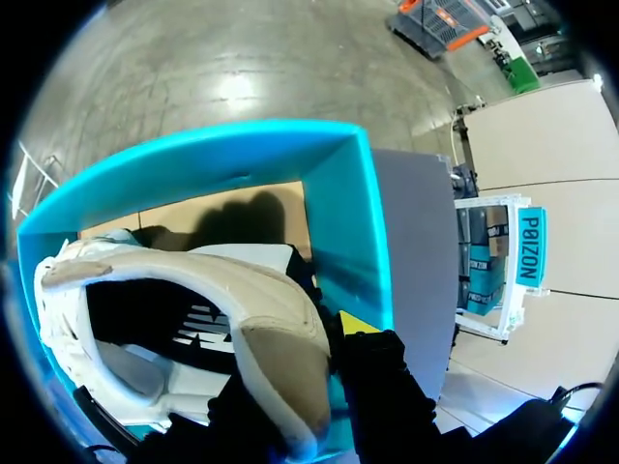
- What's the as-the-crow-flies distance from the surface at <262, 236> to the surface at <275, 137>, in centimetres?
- Just about 13.9 centimetres.
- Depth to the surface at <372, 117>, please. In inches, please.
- Close to 47.8 inches.
